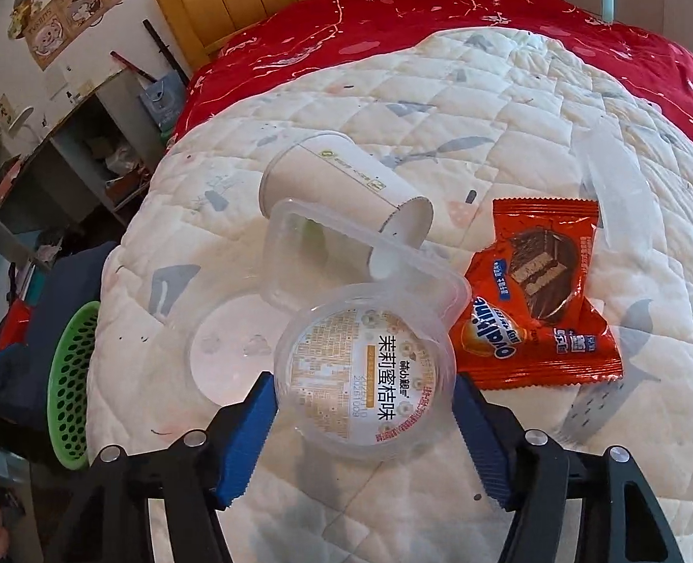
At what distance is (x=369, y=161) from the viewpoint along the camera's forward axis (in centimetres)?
17.0

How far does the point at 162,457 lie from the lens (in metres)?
0.061

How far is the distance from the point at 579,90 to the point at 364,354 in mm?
453

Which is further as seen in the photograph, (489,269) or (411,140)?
(411,140)

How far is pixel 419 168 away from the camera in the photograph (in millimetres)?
225

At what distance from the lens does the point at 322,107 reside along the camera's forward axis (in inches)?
12.83

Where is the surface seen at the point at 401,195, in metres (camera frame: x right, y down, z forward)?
(0.026, -0.042, 0.147)

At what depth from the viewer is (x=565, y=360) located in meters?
0.102

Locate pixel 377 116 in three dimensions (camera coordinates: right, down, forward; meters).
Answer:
(0.029, -0.169, 0.288)

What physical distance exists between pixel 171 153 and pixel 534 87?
1.756 ft

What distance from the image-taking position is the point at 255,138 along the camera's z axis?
0.317 metres

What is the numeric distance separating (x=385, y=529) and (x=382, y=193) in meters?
0.153

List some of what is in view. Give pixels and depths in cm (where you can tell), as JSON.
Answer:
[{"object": "orange snack wrapper", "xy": [537, 296], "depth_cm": 12.3}, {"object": "printed label", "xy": [366, 379], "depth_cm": 11.1}, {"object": "clear lid", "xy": [230, 352]}, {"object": "white quilt", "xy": [515, 120], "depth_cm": 23.9}, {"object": "white paper cup", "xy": [344, 186], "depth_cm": 15.4}, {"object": "clear wrapper", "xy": [611, 175]}]

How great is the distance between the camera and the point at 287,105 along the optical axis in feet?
1.160

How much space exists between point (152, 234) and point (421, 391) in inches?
10.62

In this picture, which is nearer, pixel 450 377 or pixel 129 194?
pixel 450 377

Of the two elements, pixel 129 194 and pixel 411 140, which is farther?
pixel 129 194

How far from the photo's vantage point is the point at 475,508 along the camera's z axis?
0.092m
